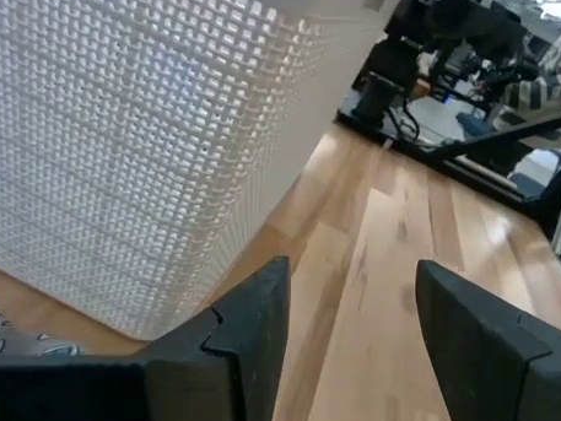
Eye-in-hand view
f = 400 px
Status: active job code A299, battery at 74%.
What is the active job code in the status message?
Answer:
A299
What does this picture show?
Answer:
A view past two dark gripper fingers of a white woven-textured basket or bin on a wooden surface, with dark equipment and clutter in the background.
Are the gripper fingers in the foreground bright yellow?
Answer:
No, they are black.
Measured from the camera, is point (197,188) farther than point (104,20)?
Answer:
yes
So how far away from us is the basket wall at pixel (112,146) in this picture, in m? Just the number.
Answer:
0.168
